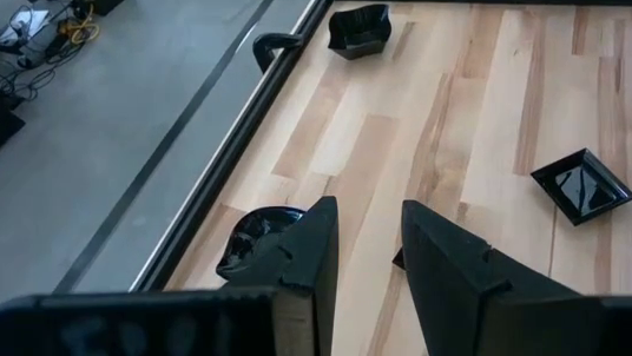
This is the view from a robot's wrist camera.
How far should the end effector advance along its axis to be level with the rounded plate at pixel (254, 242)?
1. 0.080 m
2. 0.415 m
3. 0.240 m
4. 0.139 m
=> 3.
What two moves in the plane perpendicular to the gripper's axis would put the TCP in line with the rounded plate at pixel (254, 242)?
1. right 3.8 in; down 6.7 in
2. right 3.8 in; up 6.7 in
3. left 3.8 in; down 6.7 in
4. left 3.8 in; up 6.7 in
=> 3.
